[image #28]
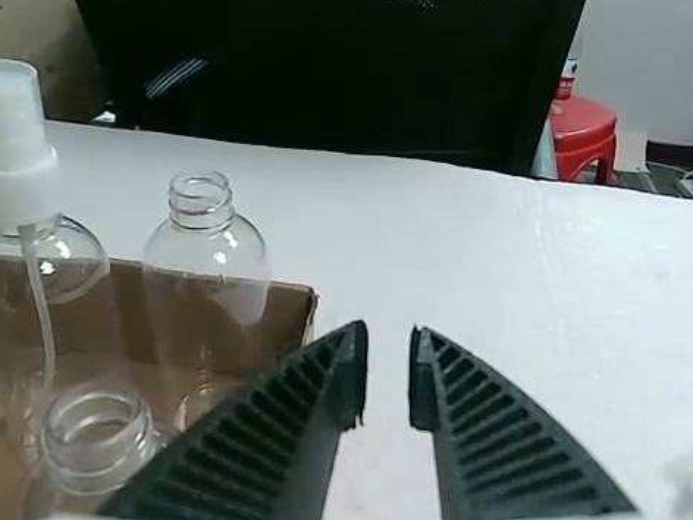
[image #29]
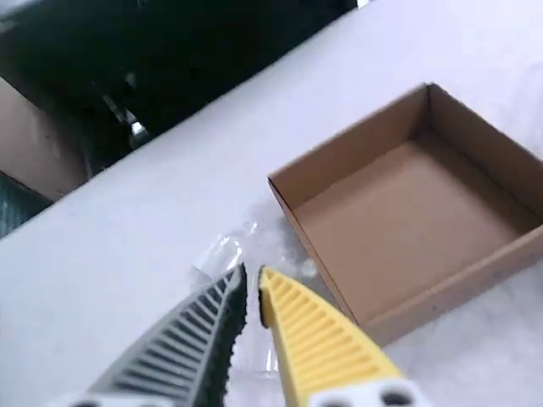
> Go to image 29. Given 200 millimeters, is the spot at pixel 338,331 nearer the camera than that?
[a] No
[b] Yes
b
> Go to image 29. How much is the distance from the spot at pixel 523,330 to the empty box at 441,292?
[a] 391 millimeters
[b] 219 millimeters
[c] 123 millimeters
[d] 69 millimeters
d
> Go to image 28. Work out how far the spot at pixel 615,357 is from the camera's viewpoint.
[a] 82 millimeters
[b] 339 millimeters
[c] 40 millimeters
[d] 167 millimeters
b
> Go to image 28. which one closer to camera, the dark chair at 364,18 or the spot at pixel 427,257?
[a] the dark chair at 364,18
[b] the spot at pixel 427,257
b
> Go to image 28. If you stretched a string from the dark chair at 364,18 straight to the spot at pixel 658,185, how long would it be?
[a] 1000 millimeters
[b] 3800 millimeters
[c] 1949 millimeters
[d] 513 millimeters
c
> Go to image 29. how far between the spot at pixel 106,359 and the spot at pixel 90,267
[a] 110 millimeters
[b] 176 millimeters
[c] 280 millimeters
a
